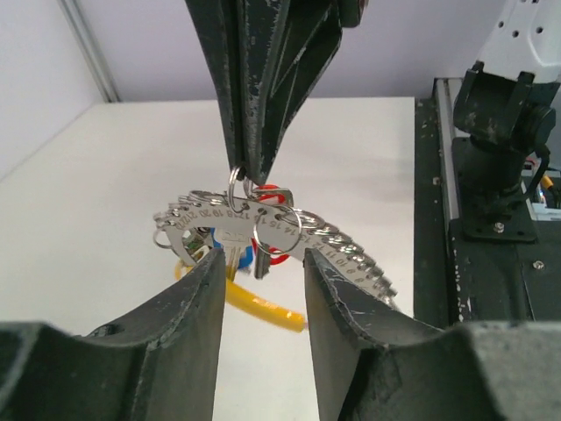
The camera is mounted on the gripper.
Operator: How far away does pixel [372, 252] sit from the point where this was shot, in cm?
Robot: Roughly 42.6 centimetres
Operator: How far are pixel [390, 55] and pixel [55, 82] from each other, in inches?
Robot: Roughly 26.3 inches
